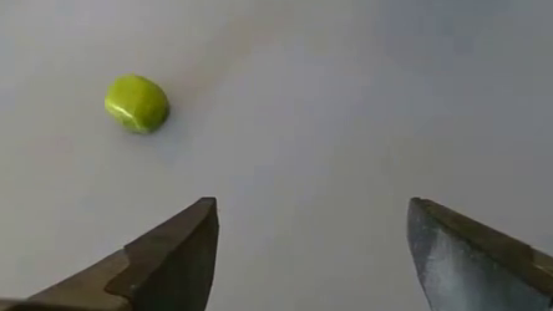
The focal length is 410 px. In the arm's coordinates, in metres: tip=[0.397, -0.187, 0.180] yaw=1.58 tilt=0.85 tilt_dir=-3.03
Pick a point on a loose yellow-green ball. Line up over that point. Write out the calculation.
Loose yellow-green ball: at (136, 103)
Spot straight below the gripper: (328, 303)
Offset right in the picture: about -0.147 m
Offset up in the picture: about 0.154 m
Picture right, in the arm's axes = (cos(yaw), sin(yaw)) = (cos(1.58), sin(1.58)) = (-0.009, 1.000)
Picture up, in the arm's axes = (-sin(yaw), cos(yaw)) = (-1.000, -0.009)
Move = offset right * picture right + offset up * picture up = -0.147 * (-0.009, 1.000) + 0.154 * (-1.000, -0.009) = (-0.153, -0.148) m
Target = tip + move = (0.397, -0.187) + (-0.153, -0.148) = (0.244, -0.335) m
Length of the move = sqrt((-0.153)^2 + (-0.148)^2) = 0.213 m
Lined up to begin with (within 0.02 m)? 0.213 >= 0.02, so no
